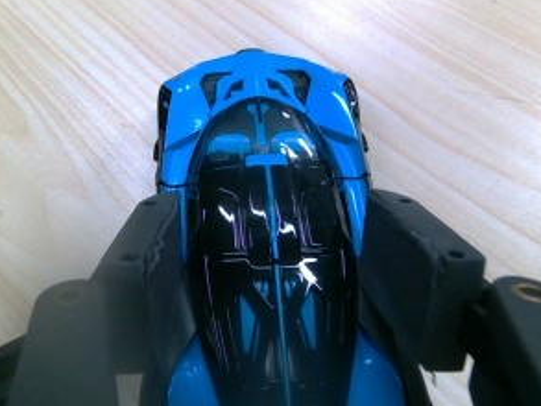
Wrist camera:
Q1. I need to know if the spot at (344, 11) is closer than 100 mm to the camera. Answer yes or no.
A1. no

Q2. Which is at less depth: the car seen at (266, 207) or the spot at (148, 24)?
A2. the car seen at (266, 207)

Q3. What is the distance between the spot at (196, 301) and the car seen at (266, 207), measured point to point? [mm]
A3. 30 mm

Q4. Depth reading at the spot at (324, 353)? [mm]
A4. 94 mm

Q5. depth from camera for the spot at (196, 301)
[mm]
A5. 85 mm

Q6. Depth ordering question: the spot at (218, 91) in front of the spot at (458, 309) relative to the camera? Answer yes or no.
A6. no

Q7. Give me the range from the camera to the spot at (259, 32). [mm]
A7. 179 mm

